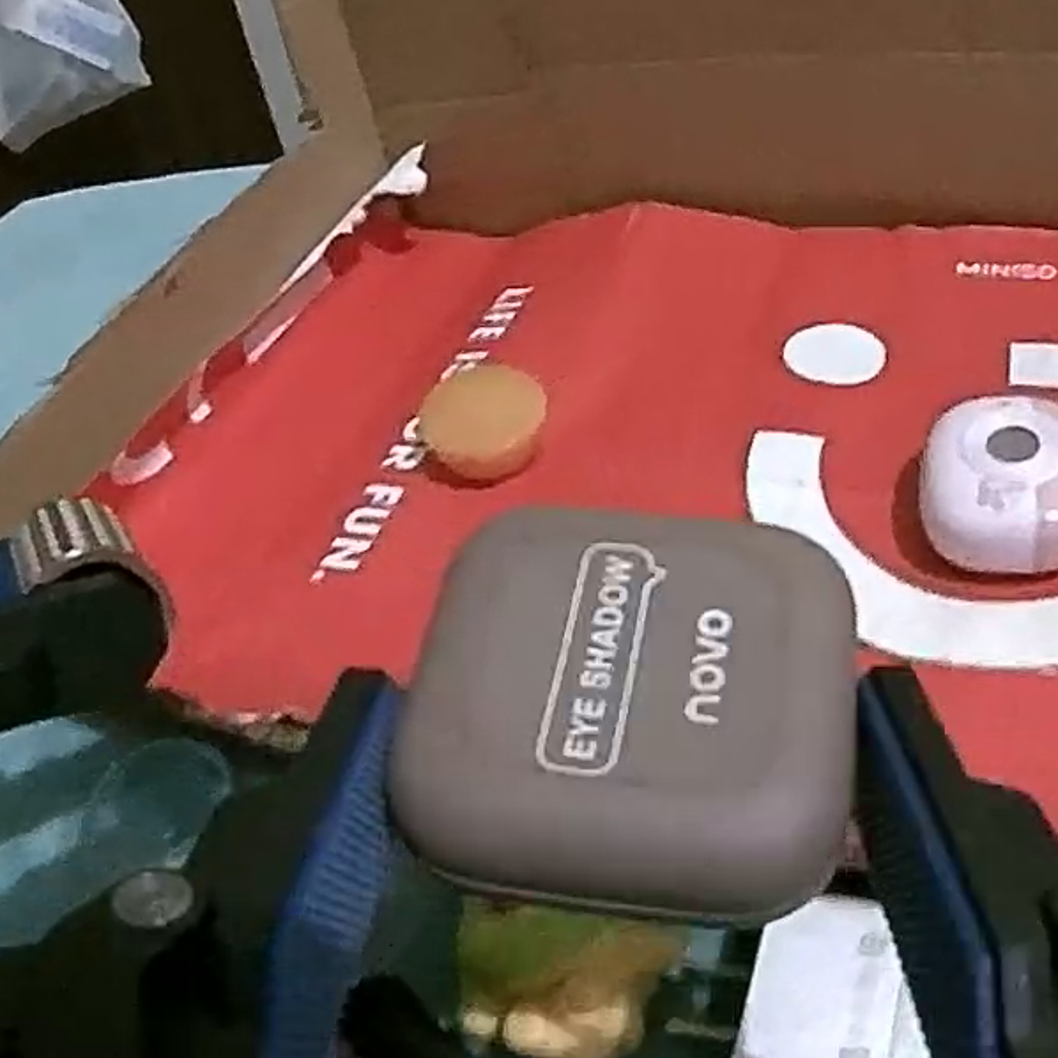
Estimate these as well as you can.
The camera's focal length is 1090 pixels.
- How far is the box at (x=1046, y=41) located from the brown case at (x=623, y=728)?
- 12.0 inches.
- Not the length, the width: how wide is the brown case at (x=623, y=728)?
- 1.8 inches.
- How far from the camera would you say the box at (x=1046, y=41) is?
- 12.8 inches.
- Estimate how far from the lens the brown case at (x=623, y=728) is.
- 4.1 inches.
